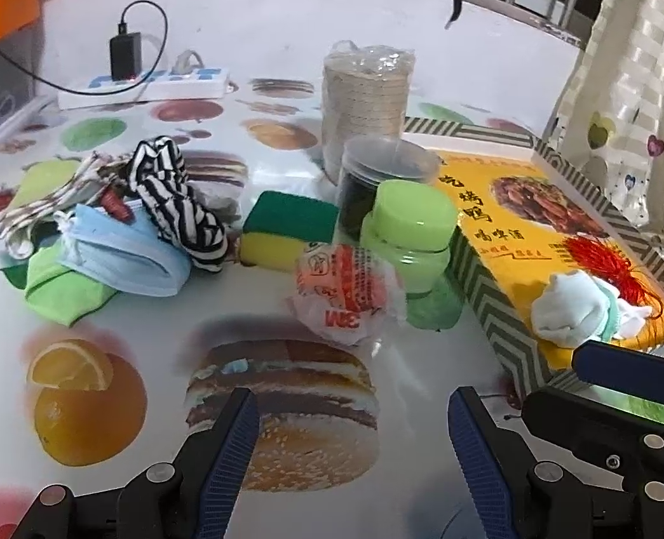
Q: Does pixel (263, 222) lie beyond 500 mm of the camera? (yes/no)
A: No.
Q: How much distance separates the camera from pixel (230, 311), in mm?
A: 215 mm.
Q: Estimate the distance from the camera to pixel (321, 376). In mm, please.
A: 193 mm.
Q: what depth is pixel (268, 278) at
In mm, please.
A: 239 mm.
